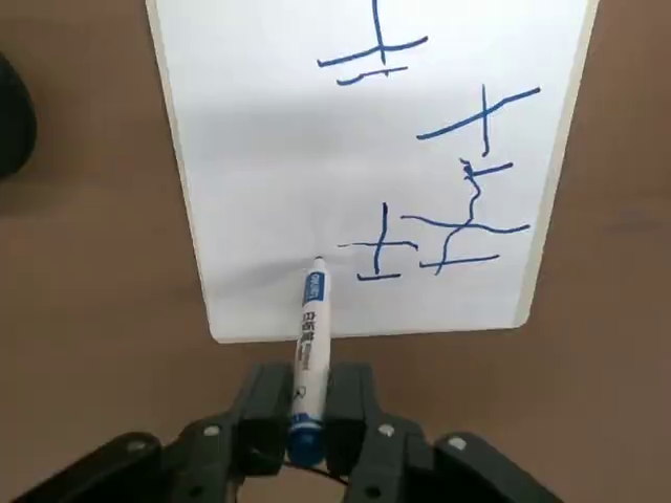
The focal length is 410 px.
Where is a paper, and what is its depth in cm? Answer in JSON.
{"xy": [314, 126], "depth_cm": 22.0}
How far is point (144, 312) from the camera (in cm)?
26.9
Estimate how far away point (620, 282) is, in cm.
27.7
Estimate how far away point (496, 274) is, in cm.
26.8
